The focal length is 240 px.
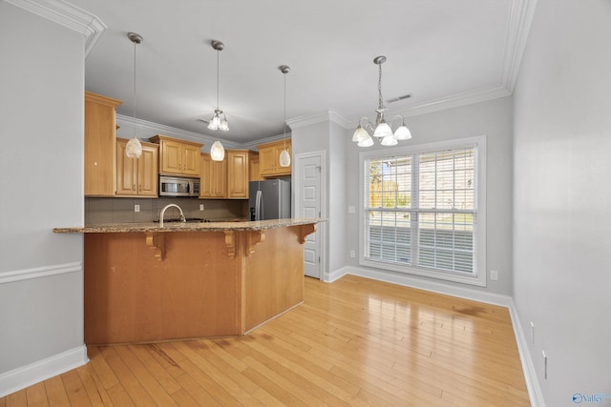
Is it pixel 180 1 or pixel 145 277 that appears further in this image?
pixel 145 277

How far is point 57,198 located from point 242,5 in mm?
2007

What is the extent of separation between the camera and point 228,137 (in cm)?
555

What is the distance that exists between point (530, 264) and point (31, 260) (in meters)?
3.63

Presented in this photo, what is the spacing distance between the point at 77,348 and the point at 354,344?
7.31ft

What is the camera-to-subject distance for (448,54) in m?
2.43

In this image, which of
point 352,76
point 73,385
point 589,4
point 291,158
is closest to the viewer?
point 589,4

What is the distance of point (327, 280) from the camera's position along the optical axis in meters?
3.95

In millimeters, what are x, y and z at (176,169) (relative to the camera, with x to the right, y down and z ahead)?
(-2390, -635, 4520)

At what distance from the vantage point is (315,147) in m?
4.14

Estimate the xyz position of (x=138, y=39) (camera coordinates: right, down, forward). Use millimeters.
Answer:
(-1495, -1474, 2195)

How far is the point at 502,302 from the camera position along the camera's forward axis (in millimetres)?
3057

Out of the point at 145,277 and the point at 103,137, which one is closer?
the point at 145,277

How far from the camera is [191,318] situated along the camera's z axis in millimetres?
2264

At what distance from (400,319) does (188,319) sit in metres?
2.18

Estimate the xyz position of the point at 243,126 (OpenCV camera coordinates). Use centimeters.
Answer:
(-119, -150, 473)

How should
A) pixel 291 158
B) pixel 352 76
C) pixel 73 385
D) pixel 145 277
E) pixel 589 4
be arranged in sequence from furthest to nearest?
pixel 291 158
pixel 352 76
pixel 145 277
pixel 73 385
pixel 589 4

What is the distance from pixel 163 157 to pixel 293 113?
7.99 ft

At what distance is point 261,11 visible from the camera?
191 cm

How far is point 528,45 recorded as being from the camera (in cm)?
197

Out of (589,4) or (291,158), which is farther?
(291,158)

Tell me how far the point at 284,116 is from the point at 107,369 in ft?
12.4

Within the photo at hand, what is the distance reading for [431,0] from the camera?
178 centimetres
